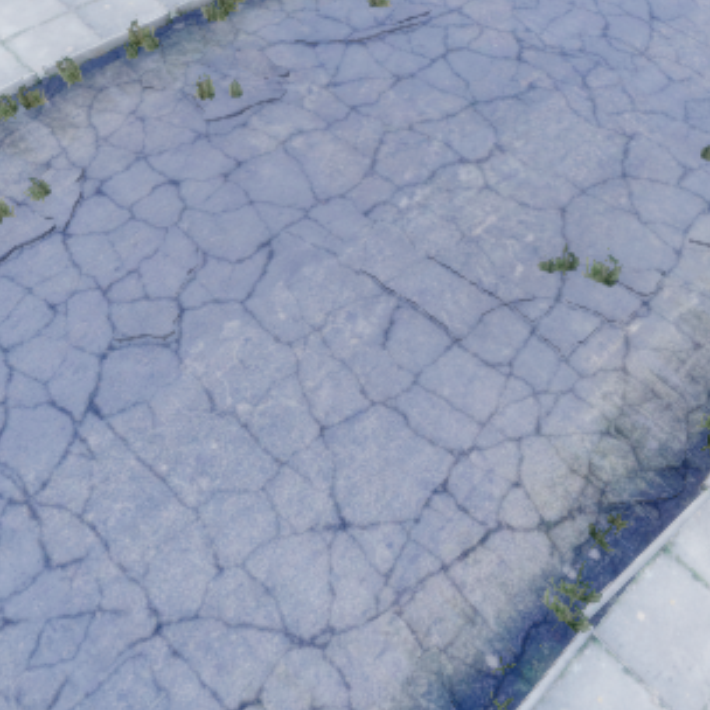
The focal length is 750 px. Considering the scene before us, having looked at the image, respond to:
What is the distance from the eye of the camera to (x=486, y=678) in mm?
6187

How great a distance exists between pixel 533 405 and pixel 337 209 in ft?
10.5

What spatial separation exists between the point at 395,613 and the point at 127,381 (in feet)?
11.0

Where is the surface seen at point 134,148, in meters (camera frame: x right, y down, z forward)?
(-2.56, -2.51, 9.17)

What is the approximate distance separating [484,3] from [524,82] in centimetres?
177

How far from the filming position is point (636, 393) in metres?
7.21

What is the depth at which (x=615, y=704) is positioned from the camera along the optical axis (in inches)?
237

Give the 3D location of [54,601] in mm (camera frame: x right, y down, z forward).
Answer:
(-2323, 1912, 6770)

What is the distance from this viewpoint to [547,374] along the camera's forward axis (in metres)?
7.38

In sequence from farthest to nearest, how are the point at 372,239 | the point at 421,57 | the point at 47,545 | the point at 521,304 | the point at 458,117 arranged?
1. the point at 421,57
2. the point at 458,117
3. the point at 372,239
4. the point at 521,304
5. the point at 47,545

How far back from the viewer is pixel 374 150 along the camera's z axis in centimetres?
896

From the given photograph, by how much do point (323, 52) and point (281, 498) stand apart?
606 centimetres

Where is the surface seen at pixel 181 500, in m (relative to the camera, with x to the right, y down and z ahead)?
(-1.45, 1.22, 7.08)

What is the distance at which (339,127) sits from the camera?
30.1ft

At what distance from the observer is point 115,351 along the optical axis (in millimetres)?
7845

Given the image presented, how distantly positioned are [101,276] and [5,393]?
1437mm

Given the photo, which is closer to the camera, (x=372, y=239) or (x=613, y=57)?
(x=372, y=239)

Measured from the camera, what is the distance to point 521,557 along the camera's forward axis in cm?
659

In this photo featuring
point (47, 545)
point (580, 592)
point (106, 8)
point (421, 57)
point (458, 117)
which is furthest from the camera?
point (106, 8)

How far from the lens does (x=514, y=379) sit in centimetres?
739

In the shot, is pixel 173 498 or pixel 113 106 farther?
pixel 113 106

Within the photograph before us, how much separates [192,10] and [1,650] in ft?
26.3

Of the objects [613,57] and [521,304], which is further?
[613,57]
